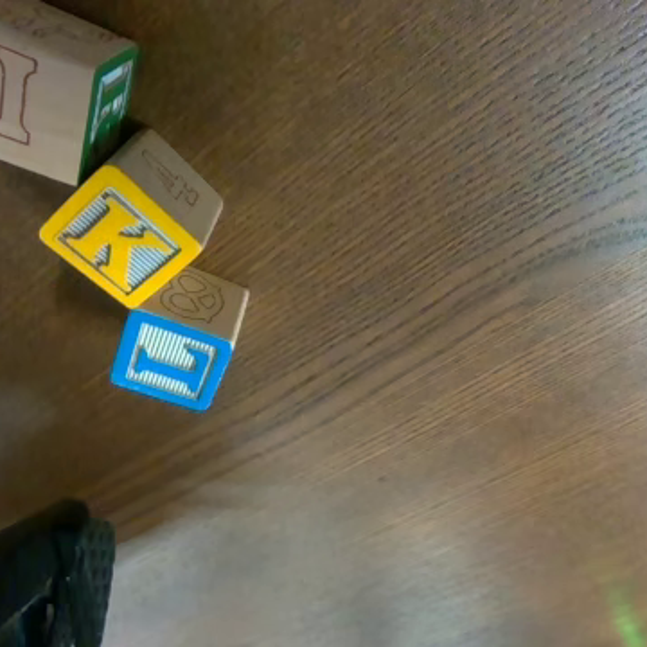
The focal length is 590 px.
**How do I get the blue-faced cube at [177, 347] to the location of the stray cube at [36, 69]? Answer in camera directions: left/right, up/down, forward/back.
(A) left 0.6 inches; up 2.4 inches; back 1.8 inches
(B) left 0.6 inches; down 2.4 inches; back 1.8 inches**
A

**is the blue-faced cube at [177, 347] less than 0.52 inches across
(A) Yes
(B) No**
B

